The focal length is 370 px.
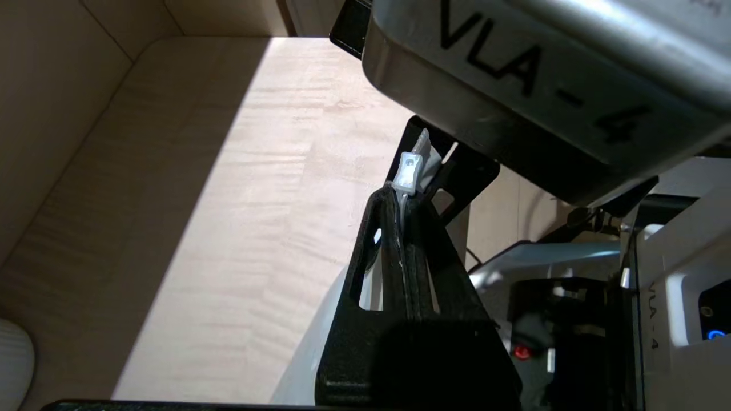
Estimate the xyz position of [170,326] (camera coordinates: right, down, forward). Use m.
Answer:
(-0.136, 0.078, 0.253)

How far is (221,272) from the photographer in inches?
10.50

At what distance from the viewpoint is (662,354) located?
311 mm

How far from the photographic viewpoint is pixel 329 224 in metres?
0.272

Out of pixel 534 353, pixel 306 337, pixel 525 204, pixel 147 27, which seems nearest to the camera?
pixel 306 337

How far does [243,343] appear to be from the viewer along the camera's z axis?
241 millimetres

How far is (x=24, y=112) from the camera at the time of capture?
30.0 centimetres

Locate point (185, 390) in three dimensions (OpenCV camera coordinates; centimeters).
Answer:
(-11.5, 11.3, 23.3)

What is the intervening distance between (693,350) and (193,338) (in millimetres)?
359

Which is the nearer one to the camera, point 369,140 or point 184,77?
point 369,140

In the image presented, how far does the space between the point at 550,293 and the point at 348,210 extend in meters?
0.653

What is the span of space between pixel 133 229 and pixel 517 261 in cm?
68.3

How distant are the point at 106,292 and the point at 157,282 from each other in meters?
0.041

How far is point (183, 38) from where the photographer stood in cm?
39.3

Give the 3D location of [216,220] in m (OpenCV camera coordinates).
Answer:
(-0.117, 0.006, 0.287)

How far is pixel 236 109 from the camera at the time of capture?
13.29 inches

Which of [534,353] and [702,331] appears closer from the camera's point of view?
[702,331]

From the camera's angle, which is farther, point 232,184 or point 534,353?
point 534,353

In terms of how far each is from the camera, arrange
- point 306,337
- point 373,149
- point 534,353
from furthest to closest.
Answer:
point 534,353 → point 373,149 → point 306,337

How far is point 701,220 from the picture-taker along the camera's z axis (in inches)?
11.11

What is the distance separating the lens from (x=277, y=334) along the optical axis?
0.241 m

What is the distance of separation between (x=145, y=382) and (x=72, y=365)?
5.9 cm

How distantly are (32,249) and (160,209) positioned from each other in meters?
0.111
